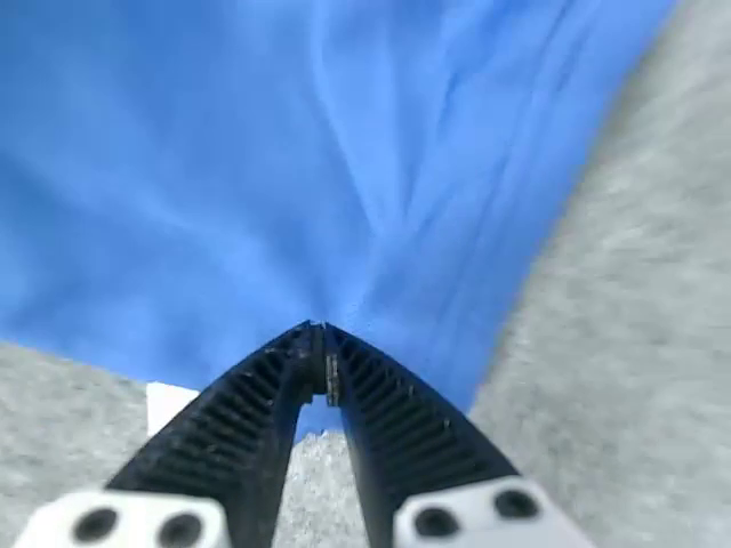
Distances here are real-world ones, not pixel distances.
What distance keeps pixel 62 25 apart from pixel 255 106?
0.166 ft

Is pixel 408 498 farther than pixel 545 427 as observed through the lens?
No

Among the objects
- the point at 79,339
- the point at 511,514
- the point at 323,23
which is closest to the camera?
the point at 511,514

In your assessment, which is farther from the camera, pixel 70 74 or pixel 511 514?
pixel 70 74

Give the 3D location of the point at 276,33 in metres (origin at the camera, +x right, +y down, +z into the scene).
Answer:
(-0.020, -0.058, 0.130)

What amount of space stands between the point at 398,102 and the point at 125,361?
0.382 feet

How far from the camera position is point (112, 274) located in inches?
6.14

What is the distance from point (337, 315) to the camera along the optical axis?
0.16 m

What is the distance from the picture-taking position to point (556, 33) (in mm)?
130

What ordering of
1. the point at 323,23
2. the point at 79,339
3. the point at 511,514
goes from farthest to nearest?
the point at 79,339 → the point at 323,23 → the point at 511,514

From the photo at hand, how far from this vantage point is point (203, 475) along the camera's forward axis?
0.278 ft

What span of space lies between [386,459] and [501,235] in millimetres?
83

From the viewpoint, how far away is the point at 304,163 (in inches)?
5.65

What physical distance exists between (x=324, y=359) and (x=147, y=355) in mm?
73

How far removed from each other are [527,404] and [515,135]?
8.8 cm

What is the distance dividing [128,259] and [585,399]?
0.15m

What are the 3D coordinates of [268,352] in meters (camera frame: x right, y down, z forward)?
(-0.020, 0.019, 0.118)

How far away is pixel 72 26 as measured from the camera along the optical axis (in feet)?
0.43

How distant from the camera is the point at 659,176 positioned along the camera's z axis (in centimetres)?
14.1

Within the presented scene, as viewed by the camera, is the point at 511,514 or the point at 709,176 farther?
the point at 709,176

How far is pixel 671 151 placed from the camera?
139 millimetres

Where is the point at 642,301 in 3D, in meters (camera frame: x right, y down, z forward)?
(0.085, 0.011, 0.157)

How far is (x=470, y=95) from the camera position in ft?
0.45
